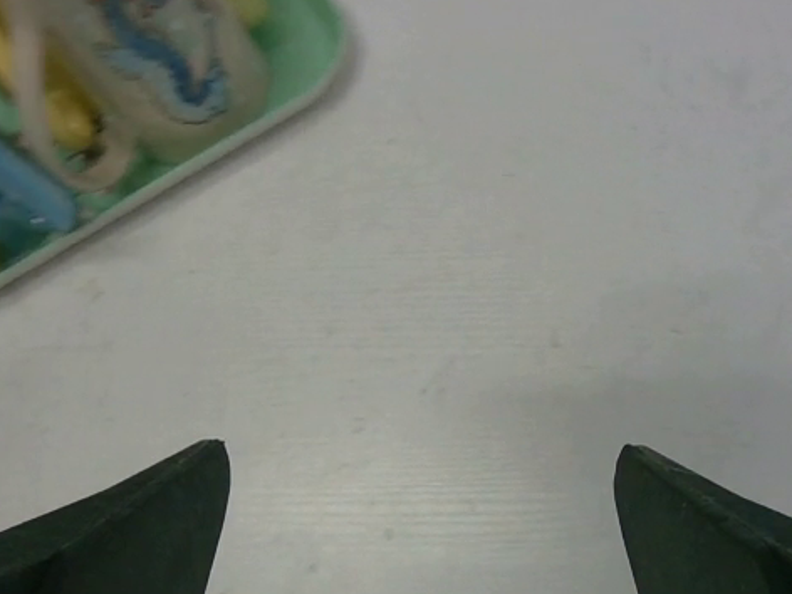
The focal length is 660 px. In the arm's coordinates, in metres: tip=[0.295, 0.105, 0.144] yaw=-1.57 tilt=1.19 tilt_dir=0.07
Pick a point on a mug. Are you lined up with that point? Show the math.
Mug: at (175, 71)
Going straight down, the gripper lands at: (490, 520)
Error right in the picture ≈ -0.142 m
Error up in the picture ≈ 0.212 m
Picture right, in the arm's axes = (cos(yaw), sin(yaw)) = (cos(-1.57), sin(-1.57)) = (0.001, -1.000)
Picture up, in the arm's axes = (-sin(yaw), cos(yaw)) = (1.000, 0.001)
Move = error right × picture right + error up × picture up = -0.142 × (0.001, -1.000) + 0.212 × (1.000, 0.001) = (0.212, 0.142) m
Goal = tip + move = (0.295, 0.105) + (0.212, 0.142) = (0.507, 0.247) m
Distance to move = √(0.212² + 0.142²) = 0.255 m
Lined up (within 0.02 m)? 0.255 ≥ 0.02, so no
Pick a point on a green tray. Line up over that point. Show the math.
Green tray: at (301, 41)
Going straight down, the gripper lands at: (490, 520)
Error right in the picture ≈ -0.102 m
Error up in the picture ≈ 0.276 m
Picture right, in the arm's axes = (cos(yaw), sin(yaw)) = (cos(-1.57), sin(-1.57)) = (0.001, -1.000)
Picture up, in the arm's axes = (-sin(yaw), cos(yaw)) = (1.000, 0.001)
Move = error right × picture right + error up × picture up = -0.102 × (0.001, -1.000) + 0.276 × (1.000, 0.001) = (0.276, 0.102) m
Goal = tip + move = (0.295, 0.105) + (0.276, 0.102) = (0.571, 0.207) m
Distance to move = √(0.276² + 0.102²) = 0.294 m
Already lined up (within 0.02 m)? 0.294 ≥ 0.02, so no
